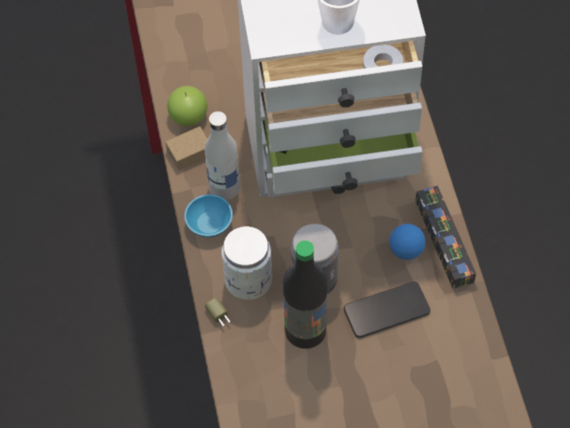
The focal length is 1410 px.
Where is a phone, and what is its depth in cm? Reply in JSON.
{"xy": [386, 309], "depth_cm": 257.4}
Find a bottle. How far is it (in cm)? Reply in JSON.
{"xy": [305, 299], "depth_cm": 238.3}
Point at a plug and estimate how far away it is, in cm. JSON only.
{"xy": [216, 310], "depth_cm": 256.1}
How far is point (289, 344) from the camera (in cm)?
255.0
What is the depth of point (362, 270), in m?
2.625
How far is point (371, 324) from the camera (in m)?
2.559
